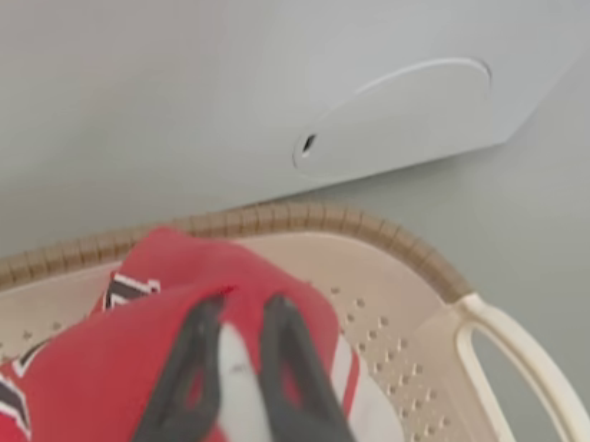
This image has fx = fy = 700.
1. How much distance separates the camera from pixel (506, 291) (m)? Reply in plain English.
Its depth is about 0.467 meters.
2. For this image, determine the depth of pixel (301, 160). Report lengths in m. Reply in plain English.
Depth: 0.399 meters.
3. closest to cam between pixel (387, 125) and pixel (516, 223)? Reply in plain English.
Pretty sure it's pixel (387, 125).
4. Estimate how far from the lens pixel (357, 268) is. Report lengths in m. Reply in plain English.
Somewhere near 0.306 meters.
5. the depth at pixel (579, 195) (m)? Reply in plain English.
Roughly 0.514 meters.
